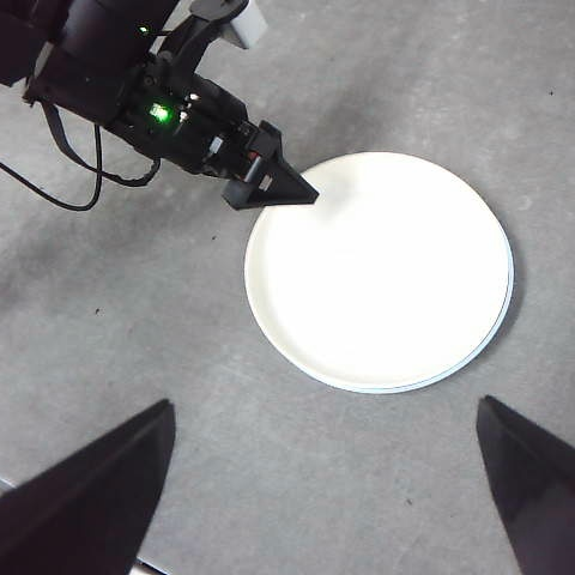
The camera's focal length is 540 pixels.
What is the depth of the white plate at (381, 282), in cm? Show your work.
True size ≈ 20.2 cm
Opposite edges: (286, 356), (472, 191)
Apparent size = √((472 − 286)² + (356 − 191)²) = 249 px
Depth = focal length × true size / apparent size = 540 × 20.2 / 249 = 43.8 cm
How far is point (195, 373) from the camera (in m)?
0.439
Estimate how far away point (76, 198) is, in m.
0.554
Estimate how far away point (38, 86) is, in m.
0.306
